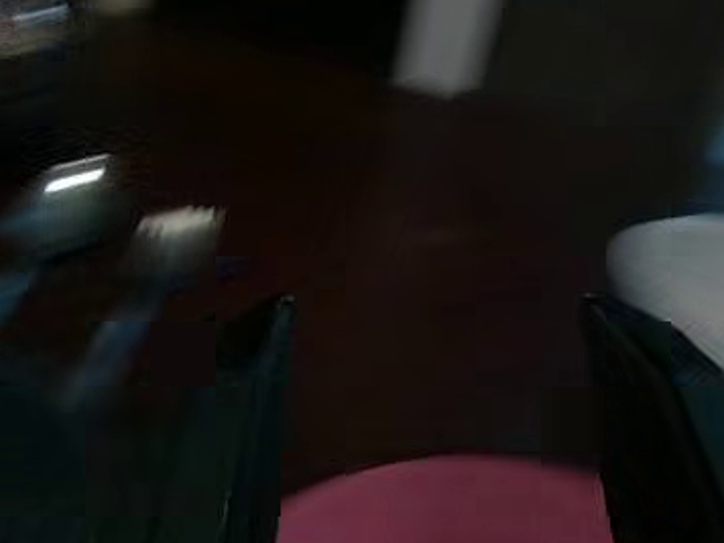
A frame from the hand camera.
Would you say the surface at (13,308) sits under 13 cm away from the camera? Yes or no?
no
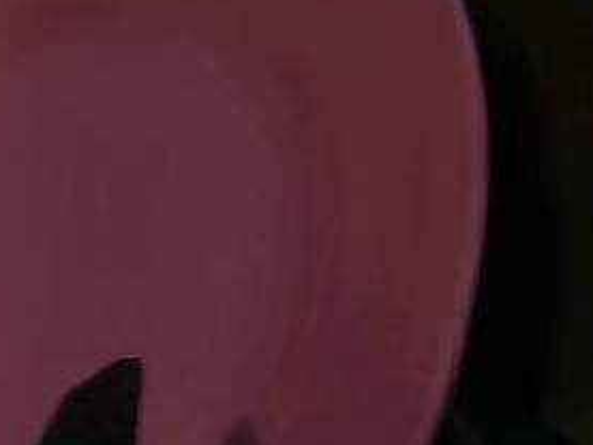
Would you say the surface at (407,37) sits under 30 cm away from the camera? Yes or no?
yes
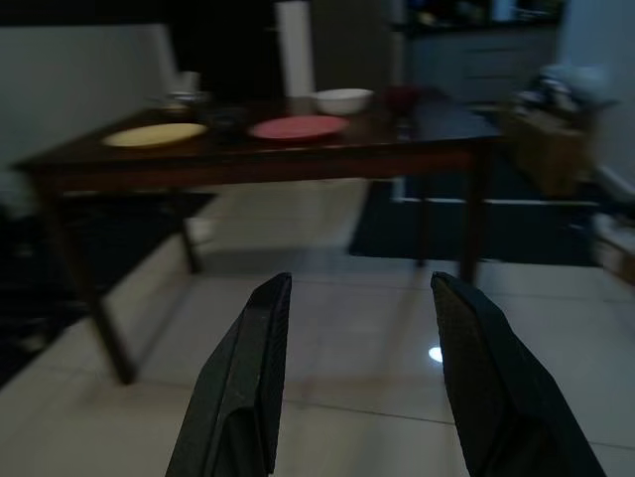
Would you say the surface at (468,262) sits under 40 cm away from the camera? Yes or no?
no
